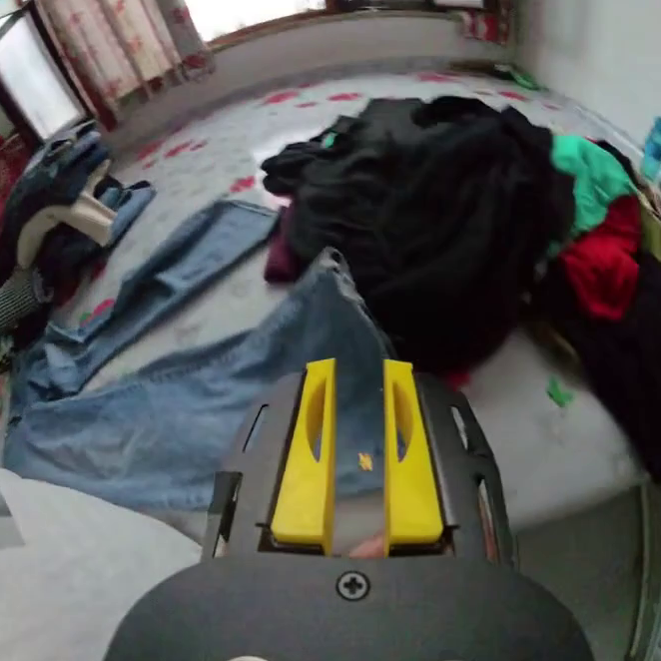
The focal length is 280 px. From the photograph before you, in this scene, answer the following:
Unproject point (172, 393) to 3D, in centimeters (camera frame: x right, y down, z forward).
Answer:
(-24.9, 9.2, 39.6)

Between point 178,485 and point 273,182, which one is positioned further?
point 273,182

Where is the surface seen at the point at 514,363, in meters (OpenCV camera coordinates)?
(0.234, 0.037, 0.310)

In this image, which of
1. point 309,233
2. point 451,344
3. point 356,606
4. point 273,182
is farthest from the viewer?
point 273,182

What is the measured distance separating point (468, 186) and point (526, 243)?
101mm

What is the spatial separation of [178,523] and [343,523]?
0.754 ft

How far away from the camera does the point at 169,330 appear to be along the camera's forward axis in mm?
465

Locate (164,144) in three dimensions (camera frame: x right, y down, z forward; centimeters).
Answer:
(-93.6, -107.6, 126.6)

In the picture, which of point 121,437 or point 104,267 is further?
point 104,267

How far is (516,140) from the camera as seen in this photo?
1.053 feet

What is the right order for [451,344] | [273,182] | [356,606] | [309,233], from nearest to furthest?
[356,606] → [451,344] → [309,233] → [273,182]

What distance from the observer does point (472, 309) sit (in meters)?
0.280

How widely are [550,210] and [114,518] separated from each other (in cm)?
79.1

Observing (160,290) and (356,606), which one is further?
(160,290)

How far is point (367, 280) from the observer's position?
0.328 meters

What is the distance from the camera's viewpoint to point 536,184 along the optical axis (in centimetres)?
28.9

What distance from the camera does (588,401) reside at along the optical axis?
0.844 feet

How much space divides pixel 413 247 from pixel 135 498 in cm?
52.2

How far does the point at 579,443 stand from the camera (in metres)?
0.237

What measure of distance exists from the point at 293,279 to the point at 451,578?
1.426 feet

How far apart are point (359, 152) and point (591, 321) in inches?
17.46

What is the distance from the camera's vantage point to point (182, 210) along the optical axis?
70.3 centimetres

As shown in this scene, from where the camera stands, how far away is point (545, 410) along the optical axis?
27.0 centimetres
